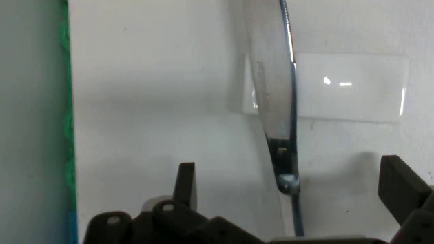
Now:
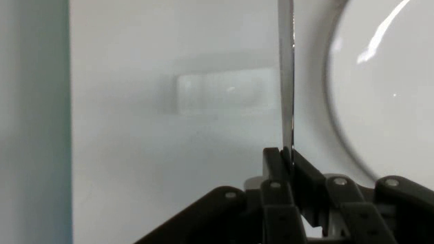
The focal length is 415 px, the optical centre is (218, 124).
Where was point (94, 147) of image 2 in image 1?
[110, 175]
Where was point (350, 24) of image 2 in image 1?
out of view
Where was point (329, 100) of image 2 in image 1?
out of view
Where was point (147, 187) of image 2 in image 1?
hidden
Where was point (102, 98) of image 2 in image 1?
[122, 102]
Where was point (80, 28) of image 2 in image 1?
out of view
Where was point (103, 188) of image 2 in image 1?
hidden
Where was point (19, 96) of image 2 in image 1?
out of view
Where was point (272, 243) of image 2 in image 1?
on the gripper
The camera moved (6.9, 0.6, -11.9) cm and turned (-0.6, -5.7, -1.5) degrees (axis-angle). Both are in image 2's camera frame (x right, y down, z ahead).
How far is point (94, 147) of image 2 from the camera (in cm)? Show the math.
Match in image 1: (110, 175)
Lens distortion: small
With the camera's turn undone = (110, 175) rotated by (0.6, 5.7, 1.5) degrees = (152, 167)
Shift in x = 152 - 94 = 58 px
Pixels from centre = 152 - 218 = -66 px
Depth = (focal length · move right - pixels from centre · move ahead) / shift = (415 · 6.9 - (-66) · (-11.9)) / 58 = (2863.5 - 785.4) / 58 = 2078.1 / 58 = 35.8 cm
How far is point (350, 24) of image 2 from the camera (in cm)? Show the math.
Match in image 1: out of view, so can't triangulate
Depth by eye ≈ 27.1 cm
